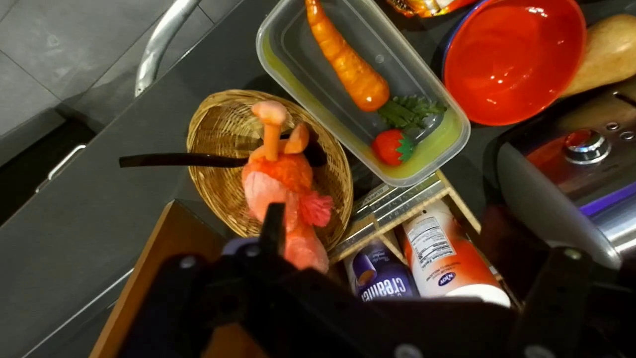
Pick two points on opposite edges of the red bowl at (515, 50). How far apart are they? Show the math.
True size ≈ 13.7 cm
Opposite edges: (444, 62), (580, 62)
Apparent size = 580 − 444 = 136 px
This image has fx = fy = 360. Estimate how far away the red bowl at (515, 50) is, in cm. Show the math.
Depth = focal length × true size ÷ apparent size = 360 × 13.7 ÷ 136 = 36.3 cm
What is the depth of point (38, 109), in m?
1.223
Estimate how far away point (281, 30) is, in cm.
38.3
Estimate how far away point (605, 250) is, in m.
0.309
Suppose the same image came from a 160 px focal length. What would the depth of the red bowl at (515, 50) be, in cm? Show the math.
Depth = focal length × true size ÷ apparent size = 160 × 13.7 ÷ 136 = 16.1 cm
